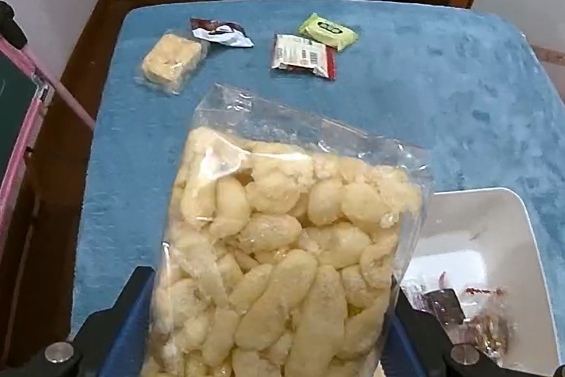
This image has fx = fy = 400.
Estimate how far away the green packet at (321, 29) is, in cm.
54.8
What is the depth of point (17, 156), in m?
0.600
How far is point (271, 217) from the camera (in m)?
0.099
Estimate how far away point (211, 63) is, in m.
0.503
